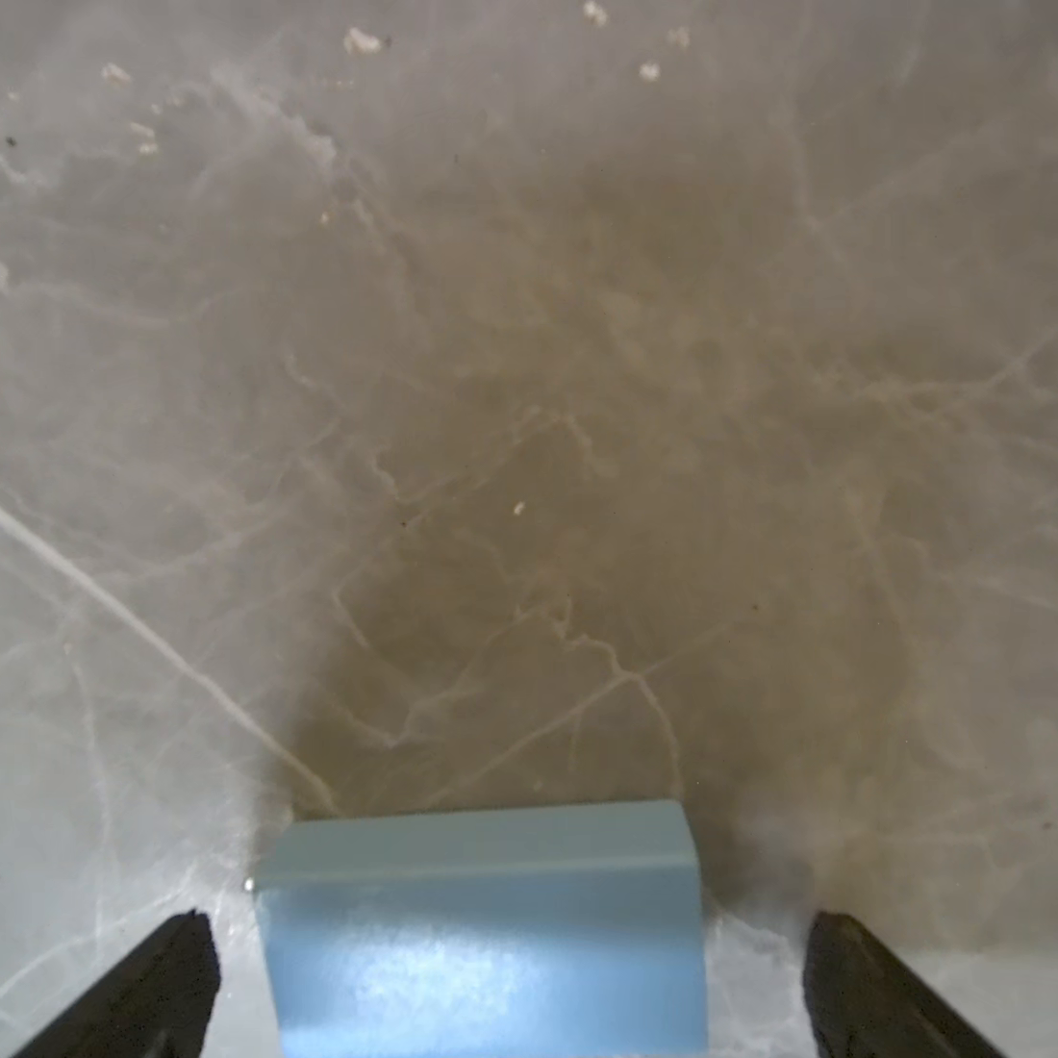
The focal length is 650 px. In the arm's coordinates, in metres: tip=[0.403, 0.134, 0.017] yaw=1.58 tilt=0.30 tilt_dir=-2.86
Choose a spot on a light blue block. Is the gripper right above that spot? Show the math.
Light blue block: pixel (460, 935)
Going straight down, the gripper lands at: (499, 951)
Error right in the image: about -0.005 m
Error up in the image: about 0.006 m
Image right, in the arm's axes = (cos(yaw), sin(yaw)) = (cos(1.58), sin(1.58)) = (-0.009, 1.000)
Image up, in the arm's axes = (-sin(yaw), cos(yaw)) = (-1.000, -0.009)
Move = error right * image right + error up * image up = -0.005 * (-0.009, 1.000) + 0.006 * (-1.000, -0.009) = (-0.006, -0.005) m
Target = tip + move = (0.403, 0.134) + (-0.006, -0.005) = (0.397, 0.129) m
Distance to move = sqrt((-0.006)^2 + (-0.005)^2) = 0.008 m
Lined up (within 0.02 m)? 0.008 < 0.02, so yes
